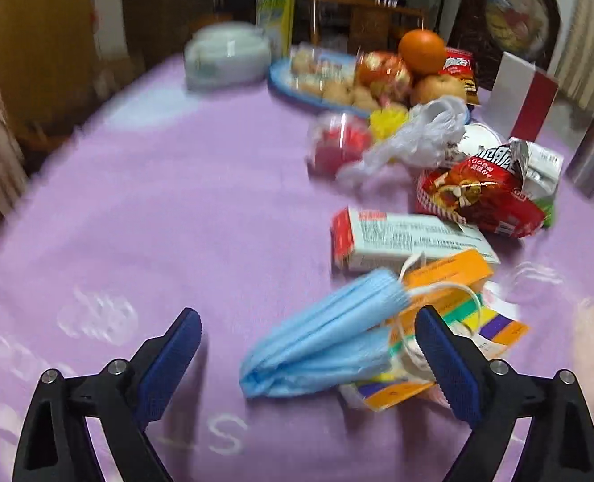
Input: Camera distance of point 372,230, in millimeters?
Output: 147 mm from the camera.
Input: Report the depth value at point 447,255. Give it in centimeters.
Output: Depth: 14 cm.
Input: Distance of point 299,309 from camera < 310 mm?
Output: yes
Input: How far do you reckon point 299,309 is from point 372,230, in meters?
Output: I get 0.06 m.
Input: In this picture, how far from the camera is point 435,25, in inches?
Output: Looks like 58 in.
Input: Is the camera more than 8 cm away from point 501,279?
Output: yes
